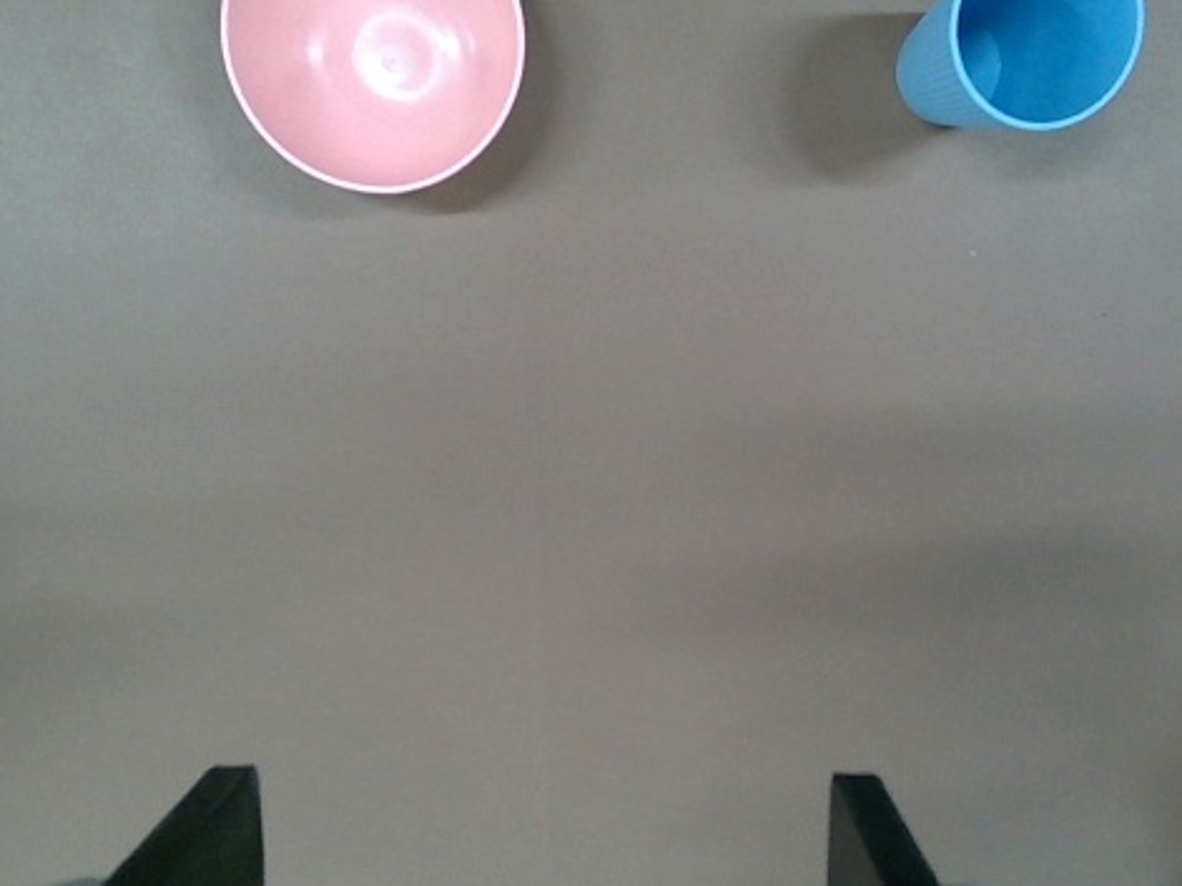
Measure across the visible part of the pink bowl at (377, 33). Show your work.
Physical size ~ 13.6 cm
Endpoints: (222, 33), (523, 33)
Size in pixels = 523 - 222 = 301 px
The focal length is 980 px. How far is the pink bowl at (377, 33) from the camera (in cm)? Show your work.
Distance from the camera = focal length * physical size / size in pixels = 980 * 13.6 / 301 = 44.3 cm
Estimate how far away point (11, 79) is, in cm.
48.0
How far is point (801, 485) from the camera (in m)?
0.546
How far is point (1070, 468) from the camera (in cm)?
55.3
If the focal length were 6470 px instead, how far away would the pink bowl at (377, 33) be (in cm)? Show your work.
Distance from the camera = focal length * physical size / size in pixels = 6470 * 13.6 / 301 = 292.3 cm
